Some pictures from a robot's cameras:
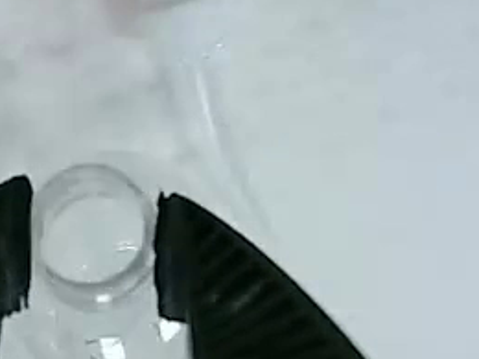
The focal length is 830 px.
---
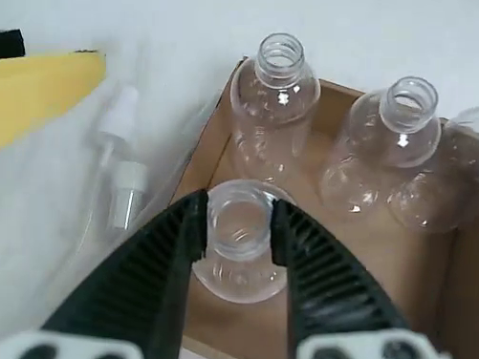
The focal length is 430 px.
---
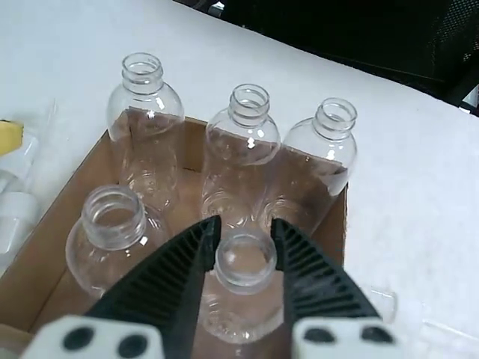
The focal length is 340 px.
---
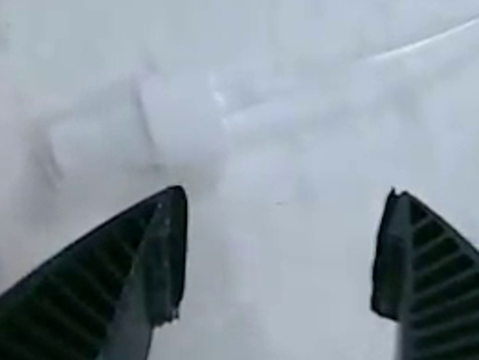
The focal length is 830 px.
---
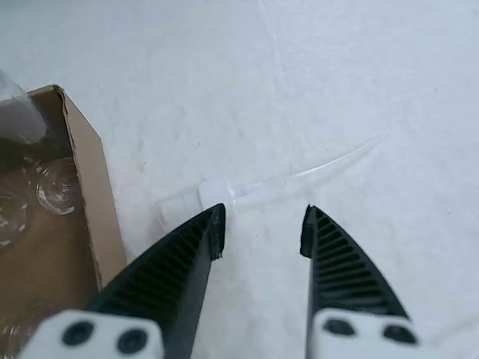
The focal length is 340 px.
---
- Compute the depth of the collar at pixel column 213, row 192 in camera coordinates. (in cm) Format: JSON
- {"value_cm": 20.2}
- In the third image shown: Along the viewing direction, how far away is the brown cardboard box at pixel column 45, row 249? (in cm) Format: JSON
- {"value_cm": 18.7}
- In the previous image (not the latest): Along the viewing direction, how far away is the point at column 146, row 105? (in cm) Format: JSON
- {"value_cm": 20.5}
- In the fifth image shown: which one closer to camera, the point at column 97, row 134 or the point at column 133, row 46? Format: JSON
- {"value": "point at column 97, row 134"}
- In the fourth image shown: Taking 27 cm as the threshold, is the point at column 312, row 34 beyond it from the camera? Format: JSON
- {"value": false}
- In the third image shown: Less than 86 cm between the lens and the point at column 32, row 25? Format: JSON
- {"value": true}
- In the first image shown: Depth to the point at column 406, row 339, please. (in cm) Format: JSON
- {"value_cm": 35.6}
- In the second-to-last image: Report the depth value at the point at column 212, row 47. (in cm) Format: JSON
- {"value_cm": 21.6}
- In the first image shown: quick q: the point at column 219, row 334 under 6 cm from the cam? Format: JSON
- {"value": false}
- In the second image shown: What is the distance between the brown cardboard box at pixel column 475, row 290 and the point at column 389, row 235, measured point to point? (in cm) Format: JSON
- {"value_cm": 5.8}
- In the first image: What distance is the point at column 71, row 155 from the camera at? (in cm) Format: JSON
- {"value_cm": 24.8}
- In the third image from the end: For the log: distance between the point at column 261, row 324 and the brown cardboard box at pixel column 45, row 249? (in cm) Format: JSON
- {"value_cm": 13.2}
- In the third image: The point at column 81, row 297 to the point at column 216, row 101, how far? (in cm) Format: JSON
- {"value_cm": 20.9}
